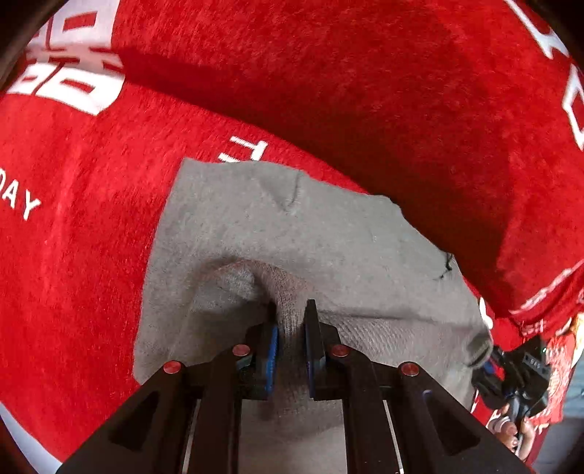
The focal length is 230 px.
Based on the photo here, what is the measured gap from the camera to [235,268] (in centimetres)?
13.5

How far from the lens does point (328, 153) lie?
19.8cm

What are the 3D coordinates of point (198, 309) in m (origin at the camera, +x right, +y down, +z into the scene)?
(-0.060, 0.040, 0.126)

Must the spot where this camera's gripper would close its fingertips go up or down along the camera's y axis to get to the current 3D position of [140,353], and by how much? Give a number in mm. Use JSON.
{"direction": "down", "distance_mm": 36}

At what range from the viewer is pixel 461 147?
11.8cm

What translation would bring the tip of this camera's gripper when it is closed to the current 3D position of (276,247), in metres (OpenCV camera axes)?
(-0.012, -0.034, 0.031)

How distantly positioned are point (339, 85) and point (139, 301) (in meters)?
0.21

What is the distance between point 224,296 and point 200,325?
0.02 m

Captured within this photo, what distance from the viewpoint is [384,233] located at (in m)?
0.21

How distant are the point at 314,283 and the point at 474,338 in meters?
0.28

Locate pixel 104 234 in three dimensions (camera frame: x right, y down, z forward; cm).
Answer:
(-15.3, -0.9, 13.1)

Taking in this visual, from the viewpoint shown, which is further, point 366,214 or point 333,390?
point 366,214

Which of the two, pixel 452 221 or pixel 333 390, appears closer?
pixel 333 390

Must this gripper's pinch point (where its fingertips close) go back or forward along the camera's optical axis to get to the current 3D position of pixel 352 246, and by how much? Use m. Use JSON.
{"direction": "forward", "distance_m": 0.059}

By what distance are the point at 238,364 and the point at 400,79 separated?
17.1cm

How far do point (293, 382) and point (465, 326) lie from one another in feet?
0.96

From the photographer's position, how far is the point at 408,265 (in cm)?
21.7

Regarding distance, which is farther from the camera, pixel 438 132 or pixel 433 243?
pixel 433 243

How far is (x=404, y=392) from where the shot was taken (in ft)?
0.17

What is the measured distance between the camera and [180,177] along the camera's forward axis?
0.15m

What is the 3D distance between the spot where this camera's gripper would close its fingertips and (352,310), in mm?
69

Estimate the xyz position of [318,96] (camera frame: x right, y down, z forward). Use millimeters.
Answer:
(18, -110, 136)

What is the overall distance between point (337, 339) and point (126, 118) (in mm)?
267

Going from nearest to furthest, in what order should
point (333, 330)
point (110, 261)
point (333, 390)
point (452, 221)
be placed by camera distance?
1. point (333, 390)
2. point (333, 330)
3. point (110, 261)
4. point (452, 221)

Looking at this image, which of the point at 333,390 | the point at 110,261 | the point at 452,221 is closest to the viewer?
the point at 333,390

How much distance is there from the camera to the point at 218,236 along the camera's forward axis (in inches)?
5.77

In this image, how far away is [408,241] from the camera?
0.23m
